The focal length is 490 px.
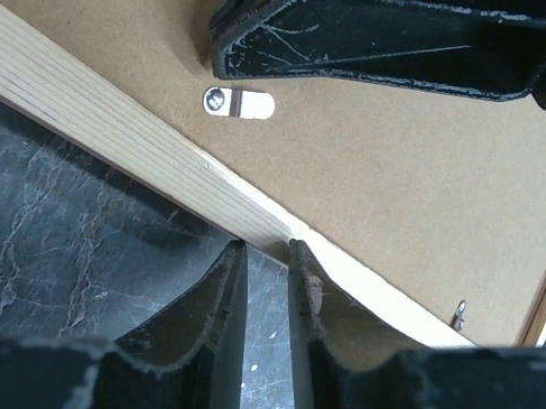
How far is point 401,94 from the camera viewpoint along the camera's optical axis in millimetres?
182

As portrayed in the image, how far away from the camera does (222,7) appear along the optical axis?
0.374 feet

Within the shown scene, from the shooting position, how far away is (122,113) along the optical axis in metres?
0.107

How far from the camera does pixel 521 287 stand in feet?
1.015

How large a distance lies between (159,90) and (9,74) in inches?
1.44

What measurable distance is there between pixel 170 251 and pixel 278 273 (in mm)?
48

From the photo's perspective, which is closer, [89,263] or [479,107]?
[89,263]

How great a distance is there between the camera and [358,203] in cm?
18.4

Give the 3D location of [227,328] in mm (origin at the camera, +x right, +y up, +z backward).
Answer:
(-8, -21, -84)

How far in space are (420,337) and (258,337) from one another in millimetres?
94

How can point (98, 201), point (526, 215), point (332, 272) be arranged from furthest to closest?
point (526, 215) → point (332, 272) → point (98, 201)

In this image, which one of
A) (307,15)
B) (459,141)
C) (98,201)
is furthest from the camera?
(459,141)

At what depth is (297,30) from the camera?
11.0 cm

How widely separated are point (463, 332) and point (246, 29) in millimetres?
227

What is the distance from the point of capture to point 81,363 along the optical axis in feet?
0.107

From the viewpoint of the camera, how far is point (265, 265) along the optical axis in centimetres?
17.3

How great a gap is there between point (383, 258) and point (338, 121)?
0.227 ft

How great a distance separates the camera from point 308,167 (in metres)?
0.161

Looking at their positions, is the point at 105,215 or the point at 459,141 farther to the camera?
the point at 459,141

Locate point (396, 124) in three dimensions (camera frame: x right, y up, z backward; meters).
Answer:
(0.047, 0.031, -0.185)

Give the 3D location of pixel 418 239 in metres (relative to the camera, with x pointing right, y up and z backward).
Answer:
(0.065, -0.015, -0.218)

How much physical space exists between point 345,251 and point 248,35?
4.04 inches

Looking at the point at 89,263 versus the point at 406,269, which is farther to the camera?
the point at 406,269
